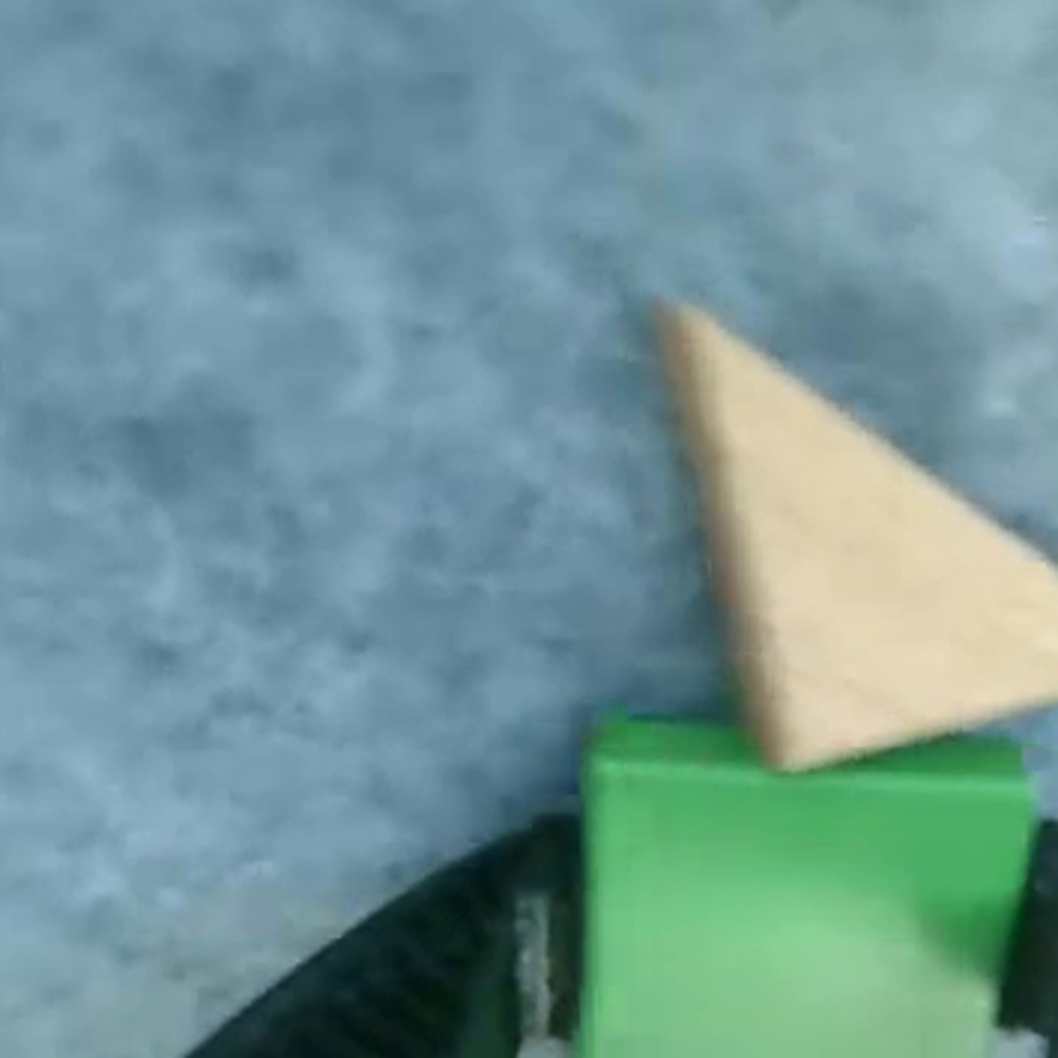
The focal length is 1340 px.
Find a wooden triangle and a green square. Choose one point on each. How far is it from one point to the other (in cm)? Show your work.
Wooden triangle: pixel (871, 563), depth ≈ 10.0 cm
Green square: pixel (784, 963), depth ≈ 10.6 cm
Offset in the image plane ≈ 3.2 cm
Depth offset = 10.6 - 10.0 = 0.6 cm
Distance = √(offset in the image plane² + depth offset²) = √(3.2² + 0.6²) = 3.3 cm
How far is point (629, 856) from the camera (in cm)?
10.3
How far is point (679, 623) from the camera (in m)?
0.110
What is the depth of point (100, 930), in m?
0.115
